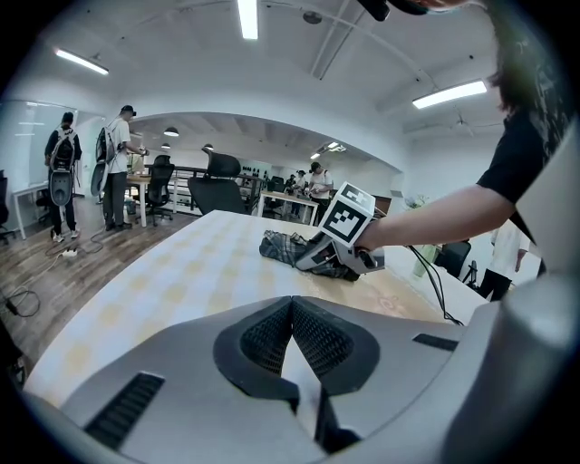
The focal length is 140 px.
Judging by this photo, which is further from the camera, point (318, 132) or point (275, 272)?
point (318, 132)

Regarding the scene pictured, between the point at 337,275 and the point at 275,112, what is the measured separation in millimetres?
2985

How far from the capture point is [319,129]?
2303 millimetres

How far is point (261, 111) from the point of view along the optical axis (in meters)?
2.064

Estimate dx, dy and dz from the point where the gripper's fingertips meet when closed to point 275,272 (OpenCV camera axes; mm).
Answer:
(-38, 35, 171)

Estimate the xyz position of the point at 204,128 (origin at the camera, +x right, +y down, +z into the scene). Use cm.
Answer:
(-311.7, -373.4, 379.1)

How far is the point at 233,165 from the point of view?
821mm

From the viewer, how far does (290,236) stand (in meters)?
0.312

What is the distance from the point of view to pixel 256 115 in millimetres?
2085

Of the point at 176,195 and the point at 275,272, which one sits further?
the point at 176,195

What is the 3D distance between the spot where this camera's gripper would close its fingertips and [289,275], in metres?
0.175

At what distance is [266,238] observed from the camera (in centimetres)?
31.4

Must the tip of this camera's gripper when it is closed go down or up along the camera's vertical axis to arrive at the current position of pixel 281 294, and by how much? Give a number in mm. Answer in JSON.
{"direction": "down", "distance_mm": 57}

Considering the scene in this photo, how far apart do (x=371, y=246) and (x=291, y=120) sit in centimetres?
291.4

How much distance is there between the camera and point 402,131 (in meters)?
2.443

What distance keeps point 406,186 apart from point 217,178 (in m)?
4.025

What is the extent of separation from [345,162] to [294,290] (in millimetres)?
5798

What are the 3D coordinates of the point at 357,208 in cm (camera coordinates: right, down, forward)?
(10.0, -3.3, 19.0)

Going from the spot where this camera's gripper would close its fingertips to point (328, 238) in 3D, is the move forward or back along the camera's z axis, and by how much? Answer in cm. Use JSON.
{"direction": "forward", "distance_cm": 13.9}

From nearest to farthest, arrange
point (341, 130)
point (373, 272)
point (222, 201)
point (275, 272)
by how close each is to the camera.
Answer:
point (275, 272), point (373, 272), point (222, 201), point (341, 130)

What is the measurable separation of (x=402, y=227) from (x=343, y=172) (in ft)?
18.307

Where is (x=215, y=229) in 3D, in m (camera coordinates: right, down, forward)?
(-0.246, -0.004, 0.416)

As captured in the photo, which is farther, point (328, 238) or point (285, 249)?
point (285, 249)

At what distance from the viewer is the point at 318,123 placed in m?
2.264

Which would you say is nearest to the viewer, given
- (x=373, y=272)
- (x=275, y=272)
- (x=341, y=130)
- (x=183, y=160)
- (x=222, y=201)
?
(x=275, y=272)

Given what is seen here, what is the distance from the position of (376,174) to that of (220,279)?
477.1cm

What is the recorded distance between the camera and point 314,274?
29.7 centimetres
